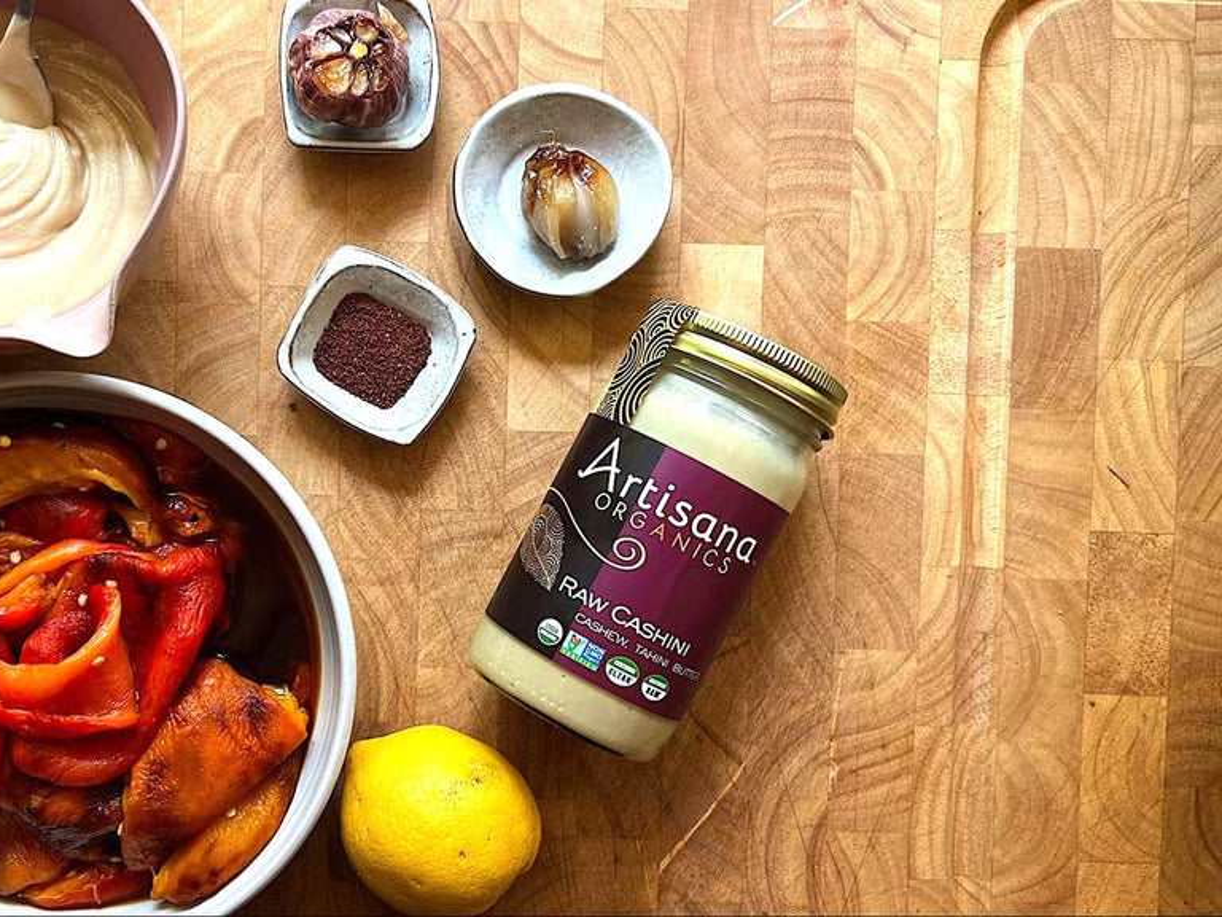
More than 30cm between the camera and the yellow lemon? Write 1 for yes and 0 for no.
1
please estimate depth for the cashew tahini butter in jar
Roughly is fine. Reply in plain English.
The camera sees the cashew tahini butter in jar at a depth of 58cm.
How far away does the light grey bowl at pixel x=509, y=161 sit from the point where this was shot? Roughly is fine. Reply in plain English.
The camera sees the light grey bowl at pixel x=509, y=161 at a depth of 64cm.
What's the distance to the gold jar lid from the camera position? Roughly is fine. Reply in plain English.
Looking through the camera, the gold jar lid is about 58cm away.
What's the camera's distance to the spot at x=330, y=115? Roughly is fine. Reply in plain English.
The range from the camera to the spot at x=330, y=115 is 61cm.
